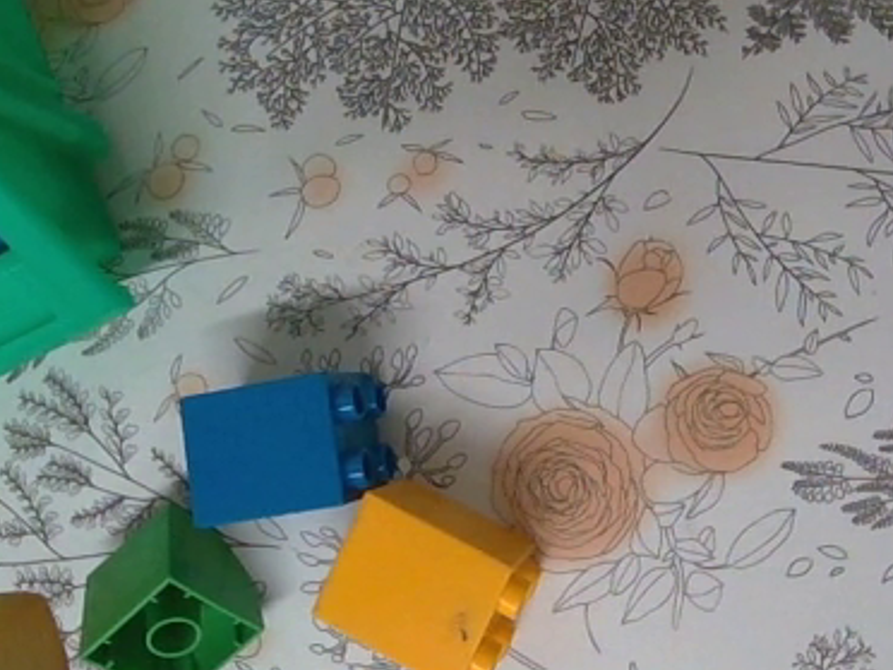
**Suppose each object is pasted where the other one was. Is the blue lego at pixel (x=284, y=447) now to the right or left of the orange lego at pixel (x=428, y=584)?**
Right

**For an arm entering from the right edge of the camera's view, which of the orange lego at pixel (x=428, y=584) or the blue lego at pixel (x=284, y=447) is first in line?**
The orange lego

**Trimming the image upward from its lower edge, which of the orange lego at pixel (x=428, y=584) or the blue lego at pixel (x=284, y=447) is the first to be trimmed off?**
The orange lego

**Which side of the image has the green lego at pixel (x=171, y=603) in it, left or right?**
Left

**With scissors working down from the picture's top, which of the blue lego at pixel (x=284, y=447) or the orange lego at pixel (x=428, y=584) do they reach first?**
The blue lego

